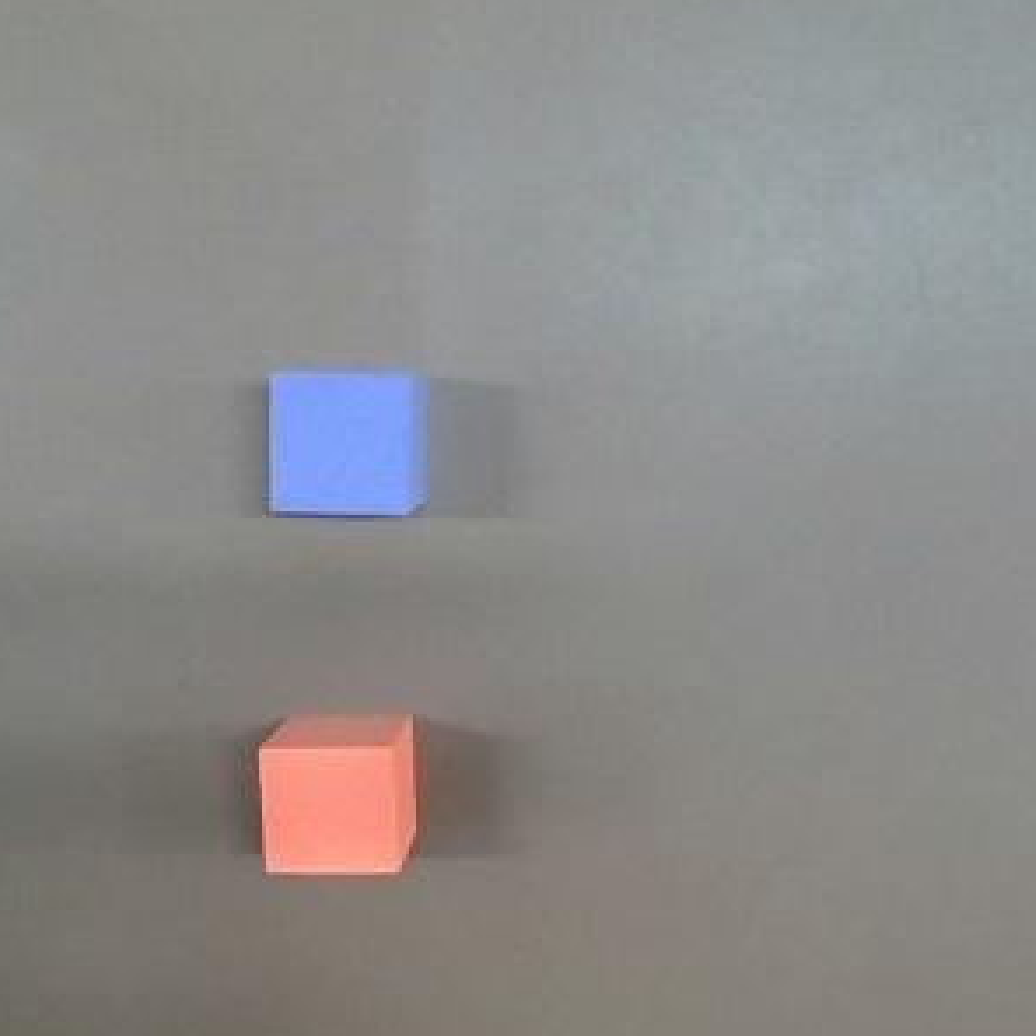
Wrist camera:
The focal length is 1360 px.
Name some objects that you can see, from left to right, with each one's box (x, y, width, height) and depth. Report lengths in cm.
orange cube: [259, 714, 157, 161], 61.2 cm
blue cube: [270, 371, 157, 147], 58.2 cm

